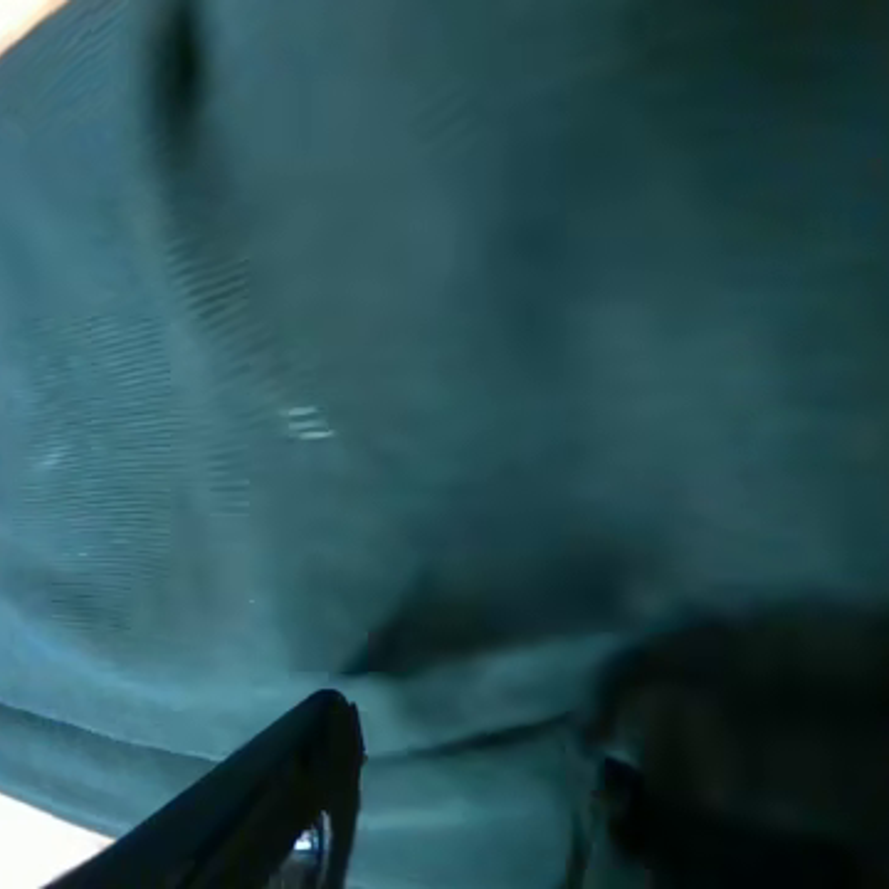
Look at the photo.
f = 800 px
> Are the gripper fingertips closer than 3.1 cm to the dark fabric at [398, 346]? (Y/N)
N
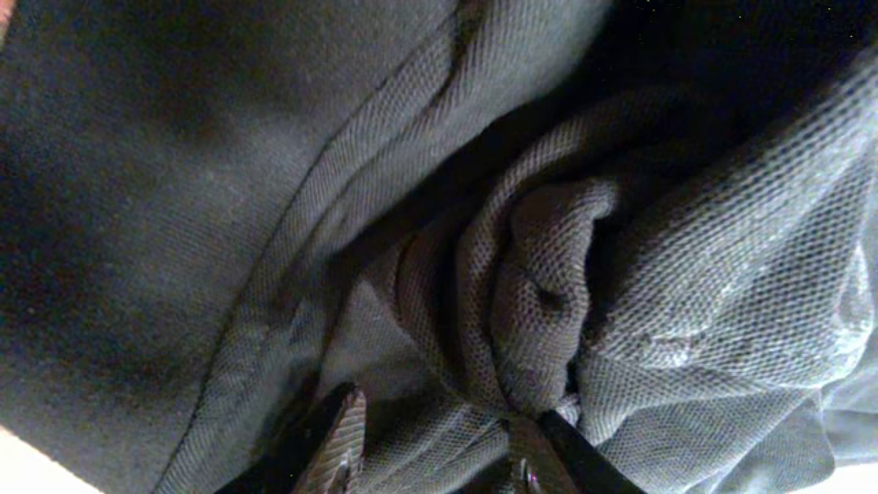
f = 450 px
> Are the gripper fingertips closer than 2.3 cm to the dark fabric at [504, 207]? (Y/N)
N
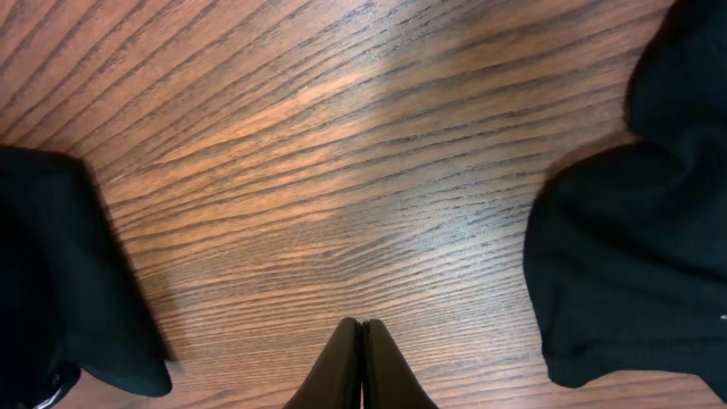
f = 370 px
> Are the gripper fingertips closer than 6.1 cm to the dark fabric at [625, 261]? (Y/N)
N
